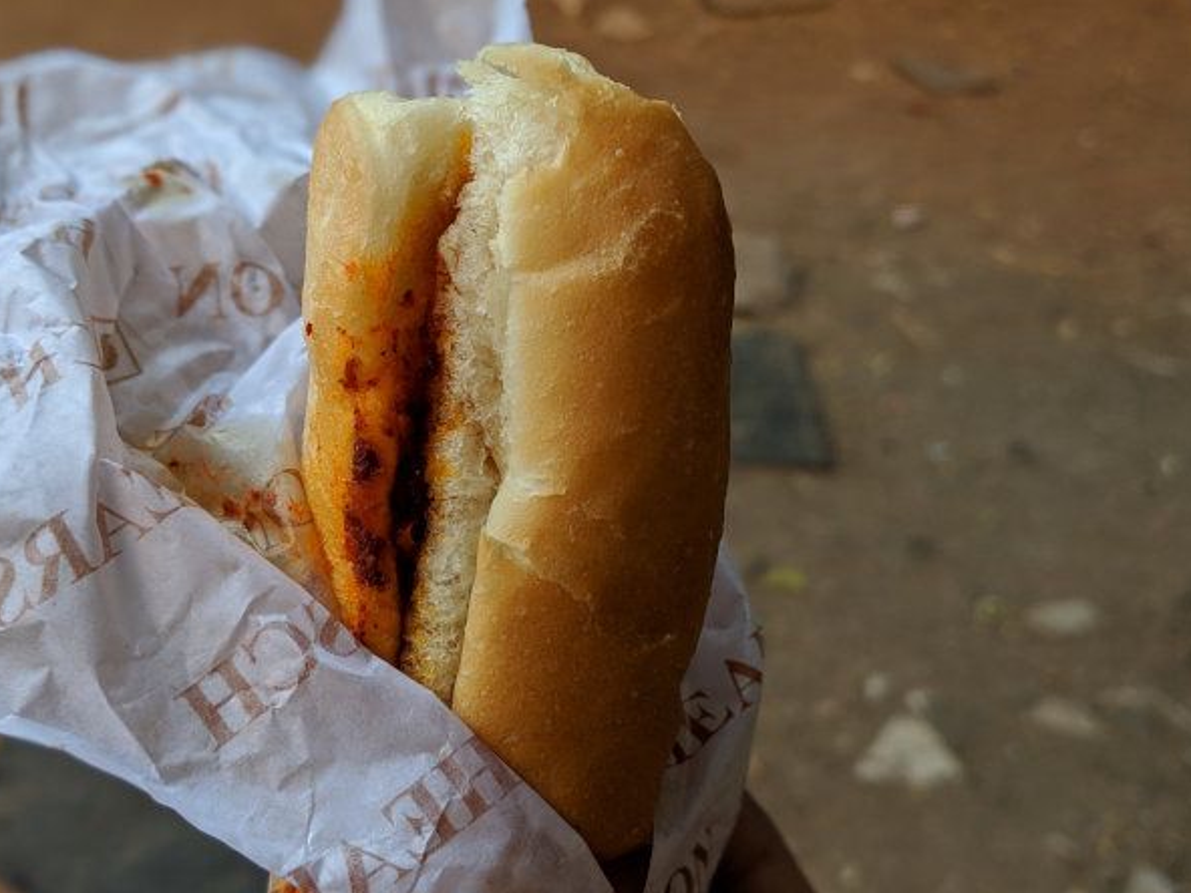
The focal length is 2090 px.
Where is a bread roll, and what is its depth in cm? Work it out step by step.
Location: (526, 413)
Endpoints: (489, 51), (598, 853)
Apparent size = sqrt((598 - 489)^2 + (853 - 51)^2) = 809 px
True size ≈ 12.5 cm
Distance from the camera = focal length * true size / apparent size = 2090 * 12.5 / 809 = 32.3 cm
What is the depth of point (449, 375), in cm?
32.7
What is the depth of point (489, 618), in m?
0.321
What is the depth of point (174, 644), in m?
0.323
